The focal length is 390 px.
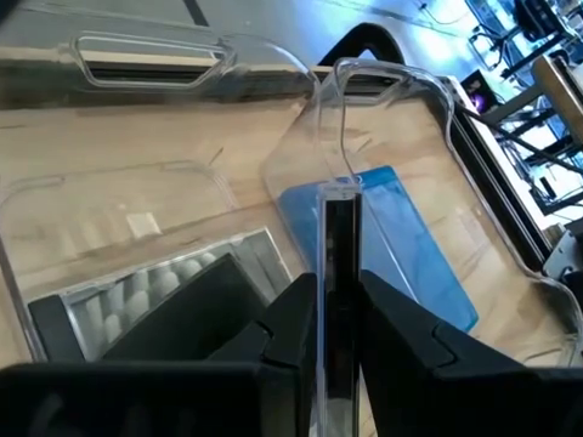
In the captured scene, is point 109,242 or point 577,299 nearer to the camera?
point 109,242

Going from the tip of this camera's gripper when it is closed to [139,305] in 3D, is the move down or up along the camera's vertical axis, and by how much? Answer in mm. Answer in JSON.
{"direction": "down", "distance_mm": 30}

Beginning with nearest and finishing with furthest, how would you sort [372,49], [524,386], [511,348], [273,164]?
[524,386], [273,164], [511,348], [372,49]

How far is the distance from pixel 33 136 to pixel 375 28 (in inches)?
17.37

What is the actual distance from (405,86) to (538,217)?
0.454 metres

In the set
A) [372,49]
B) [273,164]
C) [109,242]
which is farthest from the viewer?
[372,49]

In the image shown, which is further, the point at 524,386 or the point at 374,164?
the point at 374,164

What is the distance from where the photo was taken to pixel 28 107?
9.57 inches

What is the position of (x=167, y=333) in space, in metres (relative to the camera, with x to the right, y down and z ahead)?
(-0.070, 0.065, 0.223)

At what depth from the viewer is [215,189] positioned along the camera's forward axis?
30.1 centimetres

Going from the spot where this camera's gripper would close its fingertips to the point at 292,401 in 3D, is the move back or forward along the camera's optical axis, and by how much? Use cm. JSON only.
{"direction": "back", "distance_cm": 5.3}

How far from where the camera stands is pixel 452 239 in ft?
1.560

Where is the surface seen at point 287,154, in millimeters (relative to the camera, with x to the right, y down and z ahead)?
(-3, -55, 341)

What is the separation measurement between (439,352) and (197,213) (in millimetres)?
239

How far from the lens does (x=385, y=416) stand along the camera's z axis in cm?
7.8

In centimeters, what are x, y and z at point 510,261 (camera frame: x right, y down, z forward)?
(31.1, 6.1, 54.5)

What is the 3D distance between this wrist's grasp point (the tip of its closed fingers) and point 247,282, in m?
0.171

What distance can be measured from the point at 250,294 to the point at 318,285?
0.587 ft

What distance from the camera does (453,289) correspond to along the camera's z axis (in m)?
0.358

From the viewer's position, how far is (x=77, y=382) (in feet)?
0.114

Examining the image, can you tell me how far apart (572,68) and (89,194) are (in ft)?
7.568

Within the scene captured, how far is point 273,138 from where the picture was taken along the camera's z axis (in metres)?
0.369

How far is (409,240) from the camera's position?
35.7cm

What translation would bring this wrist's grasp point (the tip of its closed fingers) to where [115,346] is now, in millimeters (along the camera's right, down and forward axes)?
(-104, 46, 96)

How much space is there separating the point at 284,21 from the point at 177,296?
2378 mm

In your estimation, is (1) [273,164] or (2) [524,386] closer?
(2) [524,386]

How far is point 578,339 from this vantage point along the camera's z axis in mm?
533
